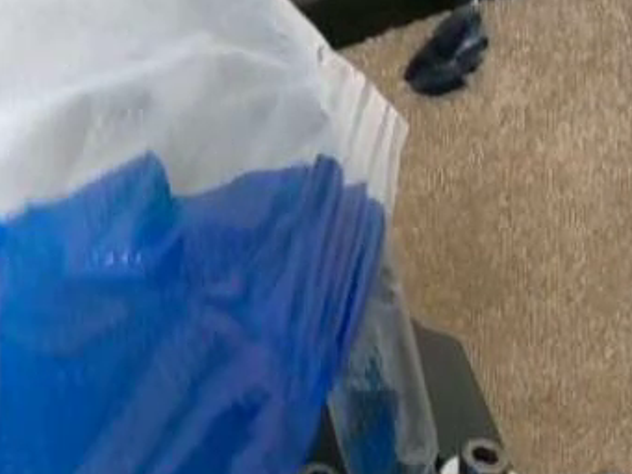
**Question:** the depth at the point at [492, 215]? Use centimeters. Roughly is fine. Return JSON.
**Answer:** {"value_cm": 42}

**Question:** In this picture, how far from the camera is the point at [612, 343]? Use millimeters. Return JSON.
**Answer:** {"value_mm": 365}

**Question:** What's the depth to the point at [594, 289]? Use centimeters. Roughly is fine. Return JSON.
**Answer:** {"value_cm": 38}

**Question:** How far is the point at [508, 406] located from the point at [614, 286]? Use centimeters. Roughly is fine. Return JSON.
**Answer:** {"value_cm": 8}

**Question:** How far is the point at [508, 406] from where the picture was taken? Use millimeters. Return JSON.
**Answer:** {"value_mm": 374}

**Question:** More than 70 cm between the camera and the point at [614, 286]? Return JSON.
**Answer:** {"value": false}

